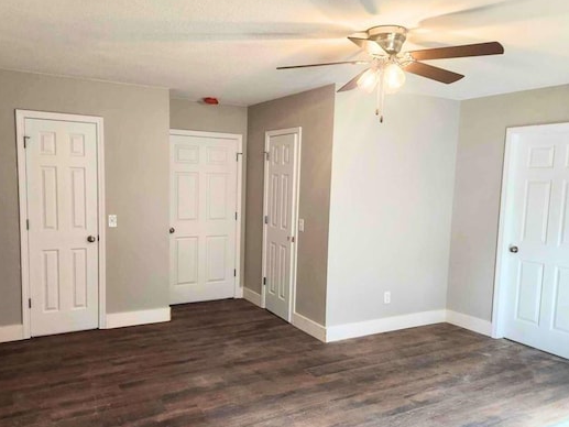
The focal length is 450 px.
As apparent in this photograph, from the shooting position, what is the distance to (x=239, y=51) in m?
3.19

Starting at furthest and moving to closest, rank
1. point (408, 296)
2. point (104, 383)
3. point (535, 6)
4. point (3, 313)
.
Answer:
point (408, 296) > point (3, 313) > point (104, 383) > point (535, 6)

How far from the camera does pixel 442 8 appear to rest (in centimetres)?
239

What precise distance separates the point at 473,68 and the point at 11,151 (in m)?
4.03

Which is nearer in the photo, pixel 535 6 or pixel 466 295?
pixel 535 6

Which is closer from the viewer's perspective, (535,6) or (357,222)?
(535,6)

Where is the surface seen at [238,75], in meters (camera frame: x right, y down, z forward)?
(-0.40, -1.19, 3.95)

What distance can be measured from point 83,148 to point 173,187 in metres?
1.27

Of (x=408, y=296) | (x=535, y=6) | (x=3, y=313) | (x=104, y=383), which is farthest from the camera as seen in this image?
(x=408, y=296)

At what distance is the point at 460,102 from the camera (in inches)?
199

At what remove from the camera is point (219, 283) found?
5.83 m

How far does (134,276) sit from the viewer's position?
469cm

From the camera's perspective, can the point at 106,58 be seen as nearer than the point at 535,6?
No

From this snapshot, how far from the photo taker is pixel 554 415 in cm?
313

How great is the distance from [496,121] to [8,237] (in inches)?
193

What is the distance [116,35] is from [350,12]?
151 centimetres

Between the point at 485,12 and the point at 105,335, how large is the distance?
162 inches

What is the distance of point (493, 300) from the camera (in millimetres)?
4698

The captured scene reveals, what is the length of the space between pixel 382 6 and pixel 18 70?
131 inches

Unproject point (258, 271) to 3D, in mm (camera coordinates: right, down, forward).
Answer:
(-333, 729, 5625)

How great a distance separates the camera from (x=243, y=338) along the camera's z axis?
14.6 feet

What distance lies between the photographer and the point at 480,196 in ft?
16.0

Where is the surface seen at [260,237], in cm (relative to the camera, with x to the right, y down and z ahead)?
(-30, 30, 557)
